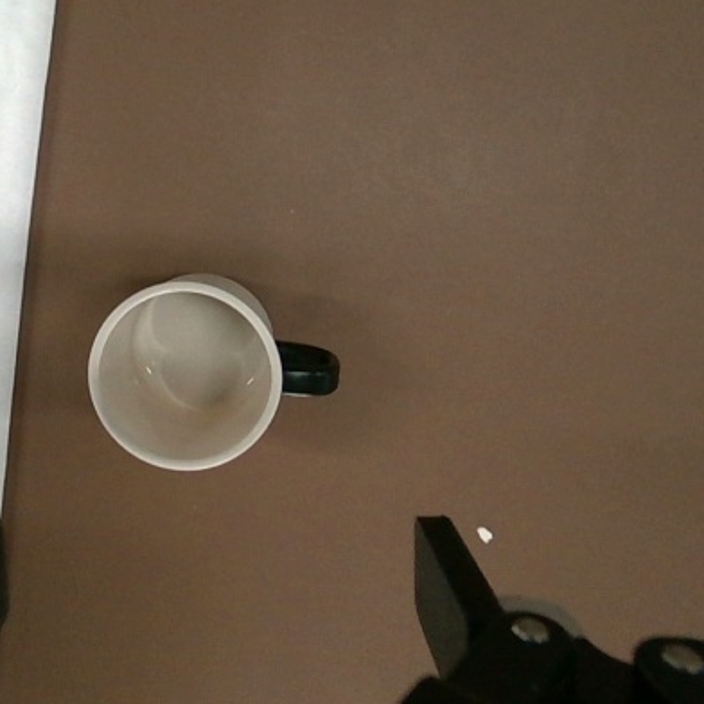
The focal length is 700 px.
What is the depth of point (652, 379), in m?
0.419
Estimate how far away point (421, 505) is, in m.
0.432
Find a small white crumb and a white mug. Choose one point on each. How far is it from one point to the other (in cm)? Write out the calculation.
Small white crumb: at (484, 530), depth ≈ 43.2 cm
White mug: at (185, 374), depth ≈ 42.7 cm
Difference in the image plane ≈ 21.0 cm
Depth difference = 43.2 - 42.7 = 0.5 cm
Distance = √(difference in the image plane² + depth difference²) = √(21.0² + 0.5²) = 21.0 cm
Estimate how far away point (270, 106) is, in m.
0.411
